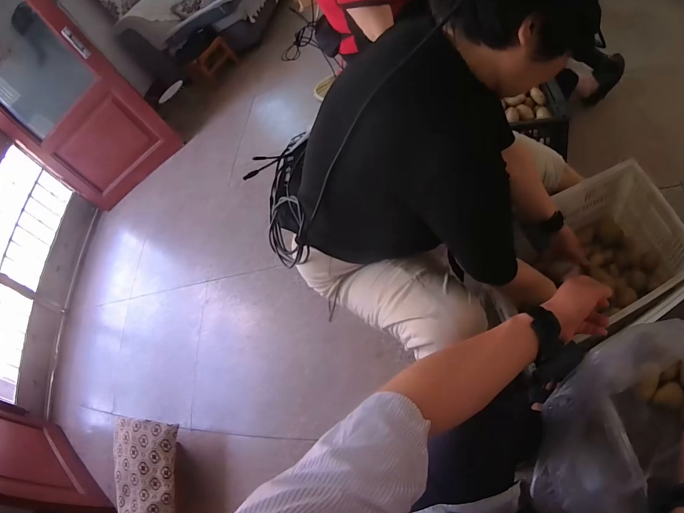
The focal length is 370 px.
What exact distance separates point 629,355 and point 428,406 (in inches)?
16.16

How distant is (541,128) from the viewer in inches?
33.03

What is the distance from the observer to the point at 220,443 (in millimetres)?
1107

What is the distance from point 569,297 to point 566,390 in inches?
11.09

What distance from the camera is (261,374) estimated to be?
1.17m

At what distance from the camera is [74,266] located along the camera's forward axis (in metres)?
2.06

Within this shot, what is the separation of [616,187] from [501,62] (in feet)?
2.19

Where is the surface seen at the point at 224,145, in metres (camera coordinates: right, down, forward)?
(-0.668, -0.618, 1.928)

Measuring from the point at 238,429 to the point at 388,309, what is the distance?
2.799ft

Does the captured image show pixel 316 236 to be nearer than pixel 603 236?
Yes

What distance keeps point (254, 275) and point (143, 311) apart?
67.6 cm

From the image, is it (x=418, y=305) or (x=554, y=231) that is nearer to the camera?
(x=418, y=305)

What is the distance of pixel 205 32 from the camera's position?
7.171ft

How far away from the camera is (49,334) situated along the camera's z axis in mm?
1748

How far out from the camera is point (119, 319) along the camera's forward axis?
1632mm

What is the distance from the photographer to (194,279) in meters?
1.50

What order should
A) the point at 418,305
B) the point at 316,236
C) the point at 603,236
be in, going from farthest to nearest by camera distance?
the point at 603,236
the point at 316,236
the point at 418,305

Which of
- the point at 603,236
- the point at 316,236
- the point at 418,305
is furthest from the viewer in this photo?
the point at 603,236

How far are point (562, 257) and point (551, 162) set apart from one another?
232 millimetres

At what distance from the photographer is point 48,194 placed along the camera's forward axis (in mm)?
2016

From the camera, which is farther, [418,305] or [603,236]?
[603,236]

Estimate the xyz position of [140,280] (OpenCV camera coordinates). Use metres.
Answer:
(-1.036, 0.119, 1.687)

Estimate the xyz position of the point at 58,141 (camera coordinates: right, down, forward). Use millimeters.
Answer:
(-1798, -723, 1718)
